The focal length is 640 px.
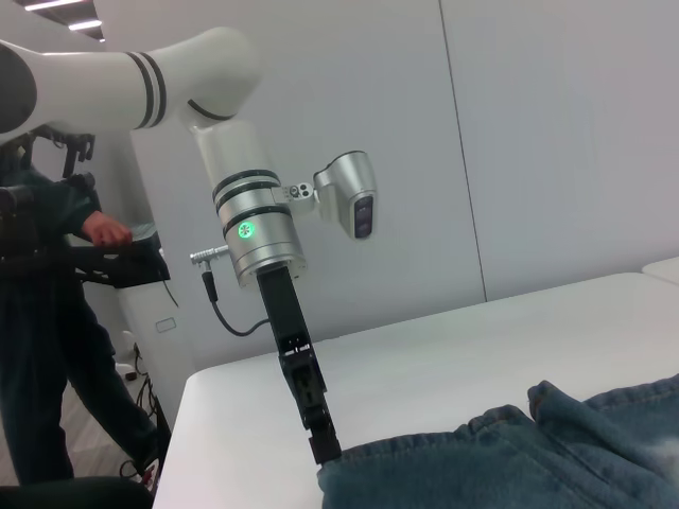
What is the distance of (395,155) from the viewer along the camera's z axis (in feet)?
2.665

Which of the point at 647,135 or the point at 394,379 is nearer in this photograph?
the point at 394,379

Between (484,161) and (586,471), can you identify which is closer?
(586,471)

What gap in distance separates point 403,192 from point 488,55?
196 mm

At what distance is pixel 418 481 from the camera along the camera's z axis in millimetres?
452

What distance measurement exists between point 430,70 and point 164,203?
36.5cm

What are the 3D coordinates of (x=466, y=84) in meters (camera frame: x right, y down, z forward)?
(0.149, -0.214, 0.803)

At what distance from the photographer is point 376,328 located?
0.830 metres

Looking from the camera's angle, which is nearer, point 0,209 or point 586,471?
point 586,471

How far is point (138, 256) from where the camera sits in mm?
1596

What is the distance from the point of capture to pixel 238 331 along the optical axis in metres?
0.835

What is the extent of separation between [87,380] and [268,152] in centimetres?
123.3

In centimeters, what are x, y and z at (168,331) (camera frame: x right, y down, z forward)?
(-45.2, 19.2, 163.6)

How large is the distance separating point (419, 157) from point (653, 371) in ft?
1.247

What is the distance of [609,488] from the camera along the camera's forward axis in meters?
0.405

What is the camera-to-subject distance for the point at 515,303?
815 millimetres

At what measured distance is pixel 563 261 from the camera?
0.869 m

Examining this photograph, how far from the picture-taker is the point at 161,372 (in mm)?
1662

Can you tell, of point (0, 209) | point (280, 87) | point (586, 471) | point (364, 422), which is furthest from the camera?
point (0, 209)

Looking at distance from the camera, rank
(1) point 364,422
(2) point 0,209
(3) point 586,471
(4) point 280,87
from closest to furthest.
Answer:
(3) point 586,471 → (1) point 364,422 → (4) point 280,87 → (2) point 0,209

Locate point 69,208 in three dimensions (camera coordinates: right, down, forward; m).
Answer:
(-0.619, -0.106, 1.449)

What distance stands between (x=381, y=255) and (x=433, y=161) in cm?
13.7

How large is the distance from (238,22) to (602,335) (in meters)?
0.534
